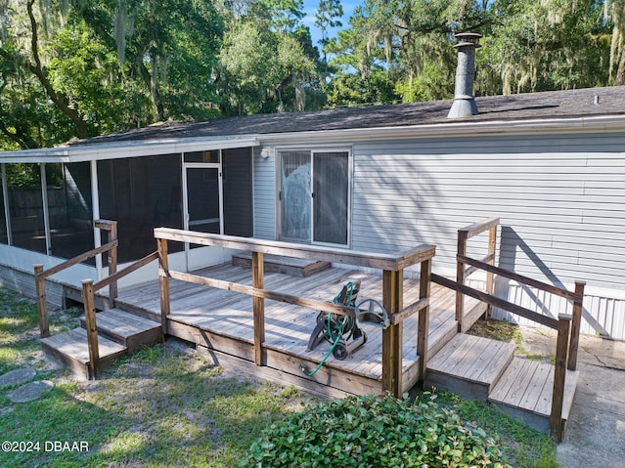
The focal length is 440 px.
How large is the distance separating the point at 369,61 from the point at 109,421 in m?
19.9

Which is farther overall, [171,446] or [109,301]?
[109,301]

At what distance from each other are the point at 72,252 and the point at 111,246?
1466 millimetres

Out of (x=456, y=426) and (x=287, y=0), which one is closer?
(x=456, y=426)

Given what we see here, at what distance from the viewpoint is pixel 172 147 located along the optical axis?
6.10 metres

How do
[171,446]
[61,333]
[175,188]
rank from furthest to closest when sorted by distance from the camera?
[175,188] → [61,333] → [171,446]

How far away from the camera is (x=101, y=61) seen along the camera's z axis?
1362 centimetres

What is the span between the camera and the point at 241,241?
4.04 meters

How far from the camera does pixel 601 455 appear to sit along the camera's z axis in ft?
10.2

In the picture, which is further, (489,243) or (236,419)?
(489,243)

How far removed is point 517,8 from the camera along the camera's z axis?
46.4 feet

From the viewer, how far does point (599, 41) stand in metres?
12.8

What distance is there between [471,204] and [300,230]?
289 cm

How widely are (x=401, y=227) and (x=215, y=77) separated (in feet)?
55.6

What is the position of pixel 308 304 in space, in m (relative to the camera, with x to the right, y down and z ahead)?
(-0.03, 0.58, 3.65)

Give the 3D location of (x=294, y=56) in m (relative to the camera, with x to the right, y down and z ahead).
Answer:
(-0.93, -9.44, 23.52)

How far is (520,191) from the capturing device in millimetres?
5669

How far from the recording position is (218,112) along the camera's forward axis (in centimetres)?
1902

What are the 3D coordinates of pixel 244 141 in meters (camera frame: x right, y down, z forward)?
(-1.13, -1.54, 7.34)

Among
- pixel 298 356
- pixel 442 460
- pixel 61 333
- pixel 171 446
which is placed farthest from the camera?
pixel 61 333

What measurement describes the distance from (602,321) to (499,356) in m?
2.10

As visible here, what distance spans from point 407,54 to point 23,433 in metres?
16.8

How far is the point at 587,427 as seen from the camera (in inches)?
136
